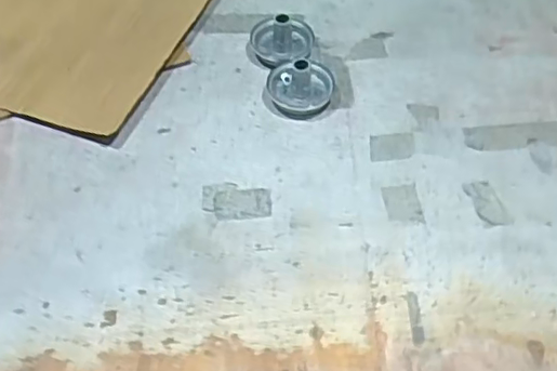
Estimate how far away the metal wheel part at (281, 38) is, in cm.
94.5
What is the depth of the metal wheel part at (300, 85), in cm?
87.5
